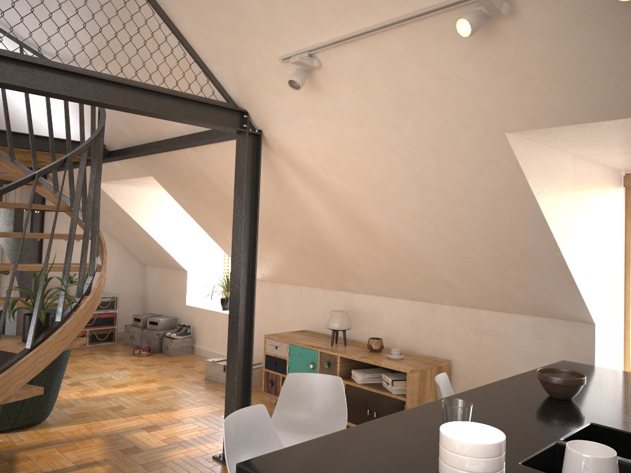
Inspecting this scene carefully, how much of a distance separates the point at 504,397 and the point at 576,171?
5.80ft

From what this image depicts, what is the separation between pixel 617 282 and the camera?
4.07 meters

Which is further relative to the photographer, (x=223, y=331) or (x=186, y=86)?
(x=223, y=331)

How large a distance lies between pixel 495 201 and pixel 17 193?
640cm

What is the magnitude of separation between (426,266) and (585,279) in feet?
3.72

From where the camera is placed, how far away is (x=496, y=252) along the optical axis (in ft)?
12.2

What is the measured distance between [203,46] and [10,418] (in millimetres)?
3207

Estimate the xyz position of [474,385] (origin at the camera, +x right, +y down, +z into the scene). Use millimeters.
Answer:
(1279, 1386, 4384)

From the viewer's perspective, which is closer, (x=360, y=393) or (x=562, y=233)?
(x=562, y=233)

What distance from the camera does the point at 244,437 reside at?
7.56 feet

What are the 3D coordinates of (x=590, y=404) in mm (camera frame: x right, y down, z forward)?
(1202, 838, 2385)

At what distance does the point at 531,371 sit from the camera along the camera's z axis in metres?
2.99

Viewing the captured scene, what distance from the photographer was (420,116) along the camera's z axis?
3.09 metres

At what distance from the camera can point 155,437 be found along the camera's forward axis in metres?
4.28

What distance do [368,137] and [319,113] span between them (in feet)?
1.18

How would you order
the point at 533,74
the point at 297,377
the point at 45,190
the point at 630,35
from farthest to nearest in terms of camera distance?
the point at 45,190 → the point at 297,377 → the point at 533,74 → the point at 630,35

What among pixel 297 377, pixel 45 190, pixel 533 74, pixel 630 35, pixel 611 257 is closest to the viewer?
pixel 630 35

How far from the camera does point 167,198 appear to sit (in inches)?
292

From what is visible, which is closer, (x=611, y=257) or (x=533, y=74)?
(x=533, y=74)

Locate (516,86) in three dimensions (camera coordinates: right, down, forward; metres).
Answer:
(0.97, -0.61, 2.63)

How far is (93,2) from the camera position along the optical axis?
12.7 feet

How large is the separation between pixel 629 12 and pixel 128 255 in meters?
7.57

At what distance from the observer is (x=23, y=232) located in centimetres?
317
